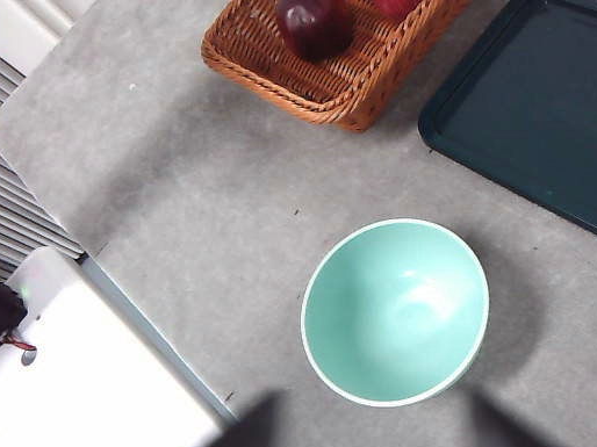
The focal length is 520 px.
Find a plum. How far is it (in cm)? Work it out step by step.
Pixel: (316, 26)
Edges: (280, 31), (352, 31)
Span in pixels = 352 - 280 = 72 px
True span ~ 6.3 cm
Depth = focal length * true span / span in pixels = 520 * 6.3 / 72 = 45.5 cm
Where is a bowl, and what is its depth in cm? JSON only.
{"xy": [395, 311], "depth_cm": 36.4}
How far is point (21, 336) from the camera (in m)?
0.502
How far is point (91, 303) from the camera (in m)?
0.486
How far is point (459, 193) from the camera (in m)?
0.392
